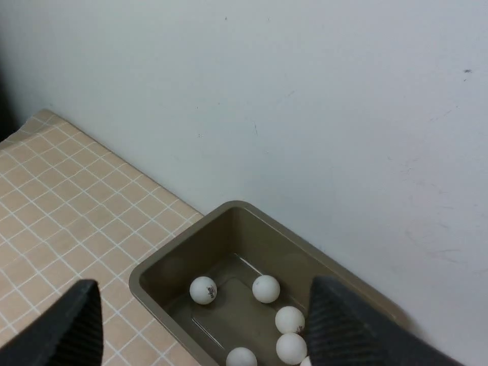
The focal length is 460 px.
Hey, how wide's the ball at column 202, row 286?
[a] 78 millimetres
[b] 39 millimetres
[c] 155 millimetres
[b] 39 millimetres
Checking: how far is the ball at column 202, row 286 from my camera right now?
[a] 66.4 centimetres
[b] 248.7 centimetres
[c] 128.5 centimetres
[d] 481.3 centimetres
[a] 66.4 centimetres
